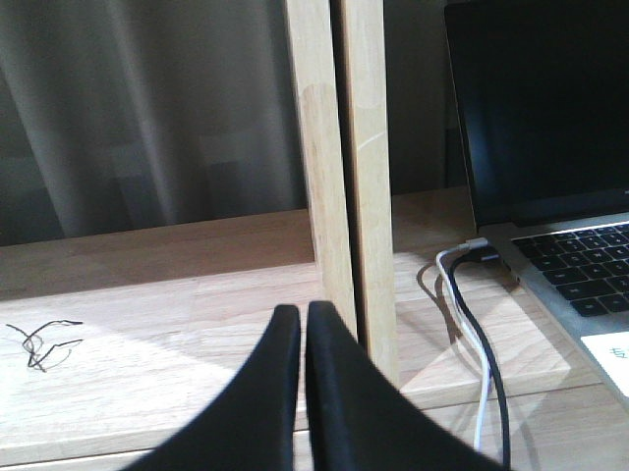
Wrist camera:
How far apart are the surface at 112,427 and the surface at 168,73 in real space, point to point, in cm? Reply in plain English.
The direct distance between the surface at 112,427 and the surface at 168,73 works out to 41.3 cm.
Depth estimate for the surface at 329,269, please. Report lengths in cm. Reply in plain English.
From where the picture was taken, the surface at 329,269 is about 26.9 cm away.
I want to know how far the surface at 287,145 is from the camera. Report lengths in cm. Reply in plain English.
The range from the camera to the surface at 287,145 is 63.7 cm.
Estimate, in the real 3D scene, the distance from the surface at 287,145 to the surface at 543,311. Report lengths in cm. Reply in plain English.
A straight line from the surface at 287,145 to the surface at 543,311 would be 37.7 cm long.
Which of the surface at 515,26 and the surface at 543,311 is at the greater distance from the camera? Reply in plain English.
From the camera's viewpoint, the farther of the surface at 515,26 and the surface at 543,311 is the surface at 515,26.
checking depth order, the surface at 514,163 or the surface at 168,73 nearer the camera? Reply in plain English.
Weighing the surface at 514,163 against the surface at 168,73 for camera distance, the nearer is the surface at 514,163.
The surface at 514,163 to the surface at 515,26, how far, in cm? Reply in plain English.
Between the surface at 514,163 and the surface at 515,26, the distance is 12.9 cm.
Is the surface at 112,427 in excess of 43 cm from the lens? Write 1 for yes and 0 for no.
0
